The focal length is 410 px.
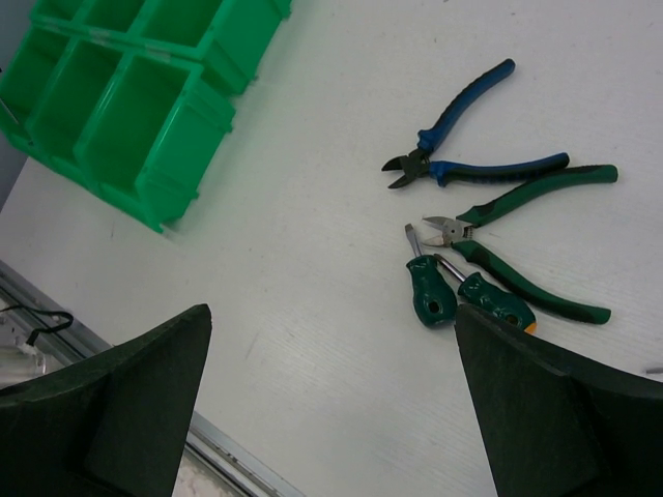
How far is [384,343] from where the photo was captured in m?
0.353

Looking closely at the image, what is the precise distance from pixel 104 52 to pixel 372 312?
0.468m

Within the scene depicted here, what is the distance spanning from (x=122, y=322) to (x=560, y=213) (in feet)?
1.550

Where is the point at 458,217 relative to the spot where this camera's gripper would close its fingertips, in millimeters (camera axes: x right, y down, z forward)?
(103, -51, 191)

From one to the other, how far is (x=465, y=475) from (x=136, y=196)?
43.9cm

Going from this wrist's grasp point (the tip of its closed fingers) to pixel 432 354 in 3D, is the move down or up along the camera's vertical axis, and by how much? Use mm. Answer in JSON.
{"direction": "down", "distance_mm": 62}

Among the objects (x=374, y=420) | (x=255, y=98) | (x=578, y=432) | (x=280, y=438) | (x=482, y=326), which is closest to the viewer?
(x=578, y=432)

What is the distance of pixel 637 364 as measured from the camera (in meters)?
0.281

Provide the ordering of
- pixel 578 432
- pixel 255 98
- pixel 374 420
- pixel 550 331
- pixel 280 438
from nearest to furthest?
pixel 578 432, pixel 550 331, pixel 374 420, pixel 280 438, pixel 255 98

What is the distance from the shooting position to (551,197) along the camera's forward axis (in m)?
0.327

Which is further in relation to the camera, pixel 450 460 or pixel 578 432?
pixel 450 460

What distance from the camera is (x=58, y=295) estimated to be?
1.752ft

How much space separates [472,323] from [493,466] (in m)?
0.041

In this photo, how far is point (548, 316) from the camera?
0.308 m

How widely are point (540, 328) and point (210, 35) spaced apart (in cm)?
40.8

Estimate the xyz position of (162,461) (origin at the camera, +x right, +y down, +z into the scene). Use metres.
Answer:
(-0.046, 0.055, 0.106)

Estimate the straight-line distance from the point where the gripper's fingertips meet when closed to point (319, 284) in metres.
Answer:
0.242

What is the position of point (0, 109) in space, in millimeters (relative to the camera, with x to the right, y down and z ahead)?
(-472, -200, 566)

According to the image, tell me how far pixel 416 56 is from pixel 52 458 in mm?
429

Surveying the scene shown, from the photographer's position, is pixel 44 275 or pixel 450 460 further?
pixel 44 275

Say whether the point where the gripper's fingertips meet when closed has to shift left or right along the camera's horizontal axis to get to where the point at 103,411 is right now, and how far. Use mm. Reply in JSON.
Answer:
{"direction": "left", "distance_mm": 45}

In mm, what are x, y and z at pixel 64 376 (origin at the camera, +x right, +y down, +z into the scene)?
(-57, 26, 85)

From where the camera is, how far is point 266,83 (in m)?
0.476

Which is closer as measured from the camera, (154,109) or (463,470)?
(463,470)

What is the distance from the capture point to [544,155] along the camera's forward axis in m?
0.336

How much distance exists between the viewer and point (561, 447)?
0.262 feet

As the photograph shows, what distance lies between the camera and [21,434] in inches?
2.35
